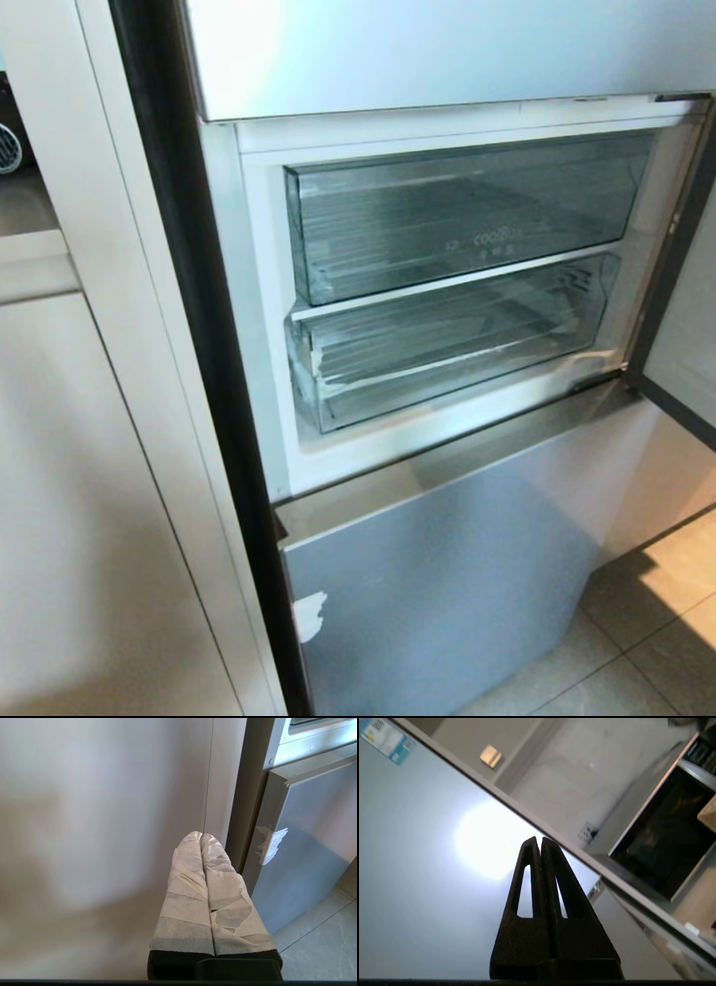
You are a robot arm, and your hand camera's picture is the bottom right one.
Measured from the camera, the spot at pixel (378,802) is 539 millimeters away.
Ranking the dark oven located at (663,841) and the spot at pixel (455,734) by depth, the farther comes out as the spot at pixel (455,734).
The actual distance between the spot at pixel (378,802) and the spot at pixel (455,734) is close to 931 millimeters.
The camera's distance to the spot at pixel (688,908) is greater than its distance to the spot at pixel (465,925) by 249 millimeters.
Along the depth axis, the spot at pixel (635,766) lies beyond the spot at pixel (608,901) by 872 millimeters.
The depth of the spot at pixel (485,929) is 546 millimeters.
